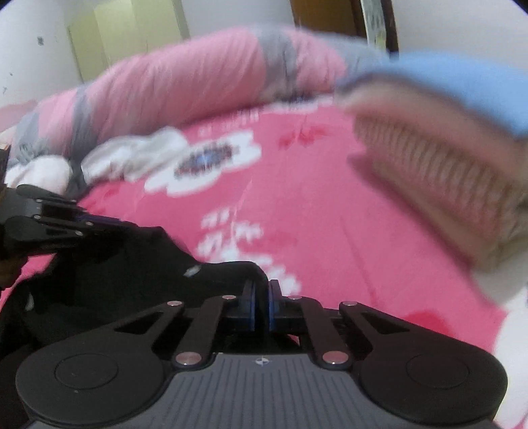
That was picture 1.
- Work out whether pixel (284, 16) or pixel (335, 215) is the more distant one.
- pixel (284, 16)
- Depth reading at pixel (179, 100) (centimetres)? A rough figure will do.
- 65 cm
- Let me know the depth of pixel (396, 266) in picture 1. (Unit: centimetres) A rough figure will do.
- 20 cm
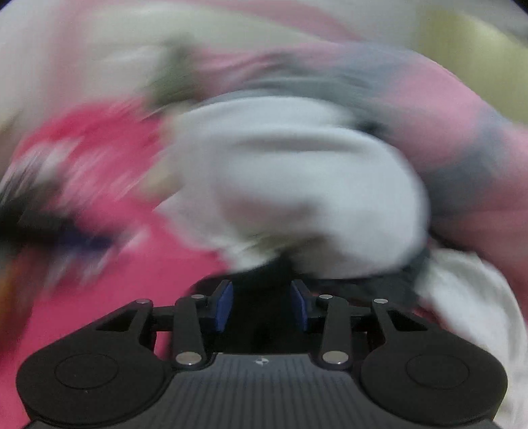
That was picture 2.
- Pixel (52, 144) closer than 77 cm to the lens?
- yes
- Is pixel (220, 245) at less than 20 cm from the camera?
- no
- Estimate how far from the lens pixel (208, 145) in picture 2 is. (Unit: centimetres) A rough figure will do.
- 24 cm
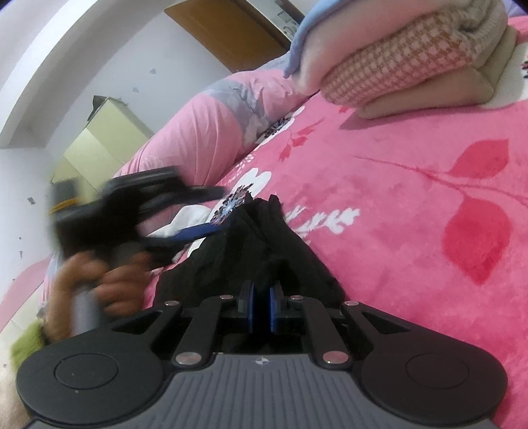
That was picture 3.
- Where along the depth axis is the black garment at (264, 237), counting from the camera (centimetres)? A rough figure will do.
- 24 cm
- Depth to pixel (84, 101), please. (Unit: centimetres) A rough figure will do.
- 209 cm
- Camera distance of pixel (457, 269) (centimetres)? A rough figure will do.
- 9 cm
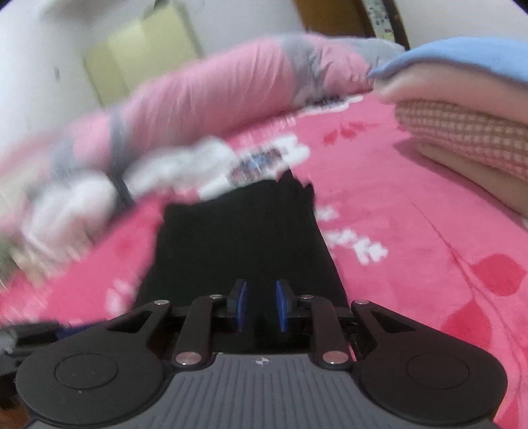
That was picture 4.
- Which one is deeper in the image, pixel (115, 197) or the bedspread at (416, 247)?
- pixel (115, 197)
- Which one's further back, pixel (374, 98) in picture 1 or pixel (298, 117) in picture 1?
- pixel (298, 117) in picture 1
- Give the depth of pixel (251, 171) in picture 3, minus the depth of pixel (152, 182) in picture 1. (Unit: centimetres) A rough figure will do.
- 15 cm
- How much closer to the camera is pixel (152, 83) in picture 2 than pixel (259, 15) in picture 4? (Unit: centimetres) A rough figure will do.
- 129 cm
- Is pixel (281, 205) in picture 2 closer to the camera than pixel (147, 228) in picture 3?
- yes
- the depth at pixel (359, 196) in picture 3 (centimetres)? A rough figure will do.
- 21 cm
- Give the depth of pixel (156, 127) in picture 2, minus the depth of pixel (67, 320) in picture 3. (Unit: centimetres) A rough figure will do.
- 45 cm
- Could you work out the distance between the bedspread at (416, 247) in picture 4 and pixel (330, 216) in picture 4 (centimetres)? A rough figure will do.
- 11 cm
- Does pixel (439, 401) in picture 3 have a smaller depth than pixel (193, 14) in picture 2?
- yes
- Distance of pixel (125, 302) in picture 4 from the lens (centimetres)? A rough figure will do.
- 28 cm
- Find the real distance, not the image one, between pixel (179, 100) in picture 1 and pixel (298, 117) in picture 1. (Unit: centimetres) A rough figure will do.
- 35 cm
